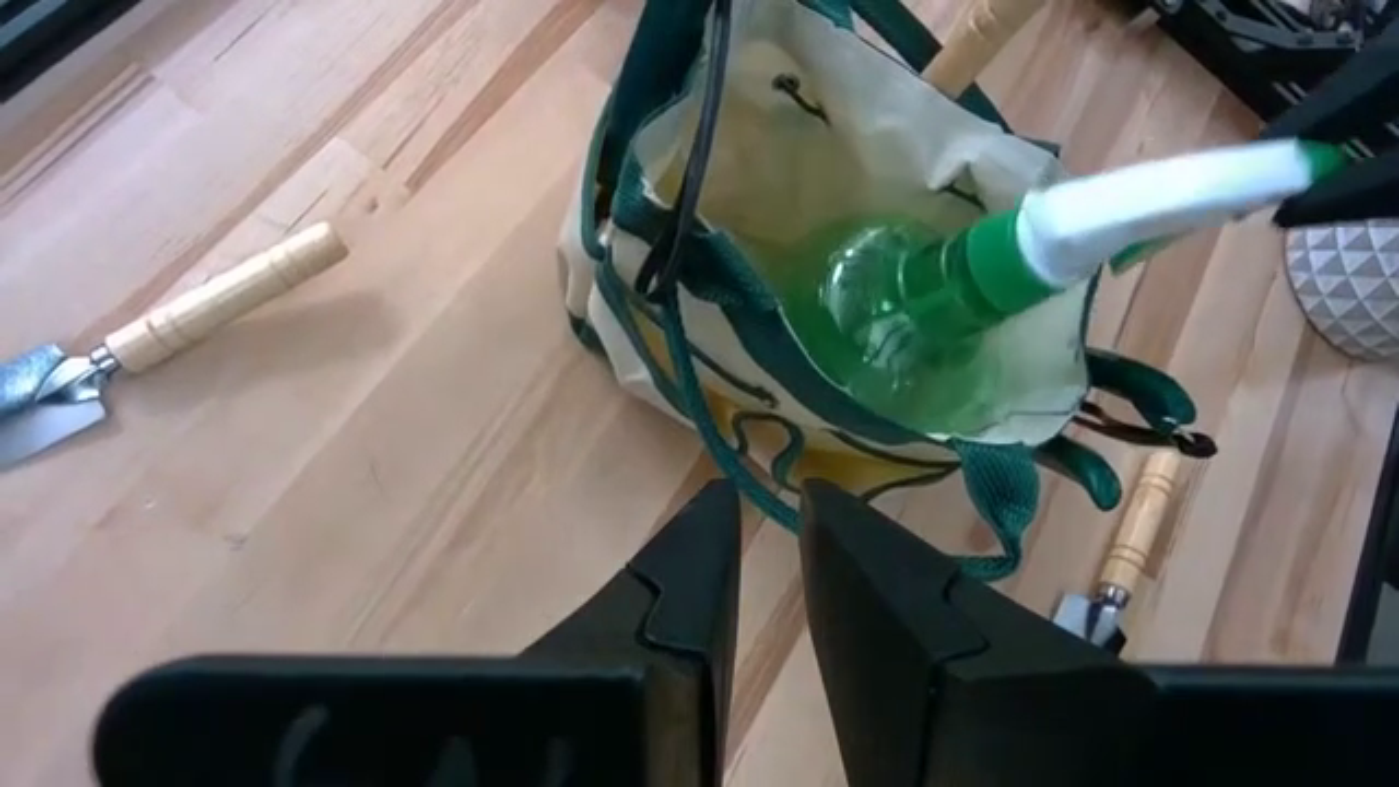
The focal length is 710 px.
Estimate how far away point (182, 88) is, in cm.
30.4
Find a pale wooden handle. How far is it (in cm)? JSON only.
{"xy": [178, 324], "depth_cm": 27.1}
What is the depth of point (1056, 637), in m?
0.061
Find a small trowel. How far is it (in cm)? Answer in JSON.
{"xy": [51, 381], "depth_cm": 26.2}
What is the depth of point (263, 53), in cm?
31.7
